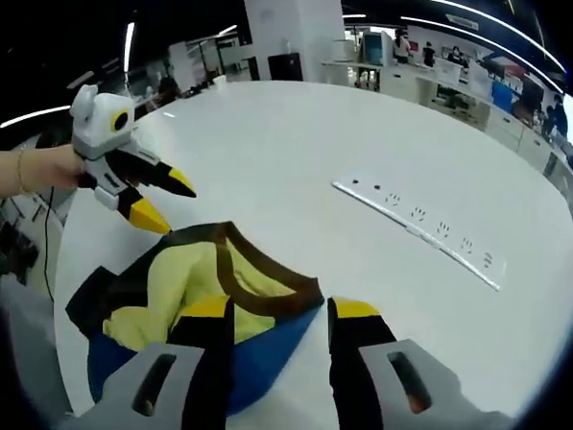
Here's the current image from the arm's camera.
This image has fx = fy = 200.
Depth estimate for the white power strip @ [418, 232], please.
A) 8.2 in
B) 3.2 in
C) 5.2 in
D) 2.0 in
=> A) 8.2 in
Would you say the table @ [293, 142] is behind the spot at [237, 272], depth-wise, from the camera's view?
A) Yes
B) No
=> A) Yes
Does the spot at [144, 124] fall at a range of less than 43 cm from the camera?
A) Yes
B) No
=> B) No
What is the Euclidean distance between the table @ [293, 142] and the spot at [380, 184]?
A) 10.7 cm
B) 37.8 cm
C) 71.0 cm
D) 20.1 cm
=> D) 20.1 cm
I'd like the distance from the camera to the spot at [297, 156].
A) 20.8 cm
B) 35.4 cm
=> B) 35.4 cm
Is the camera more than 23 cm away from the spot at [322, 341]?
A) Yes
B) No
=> B) No
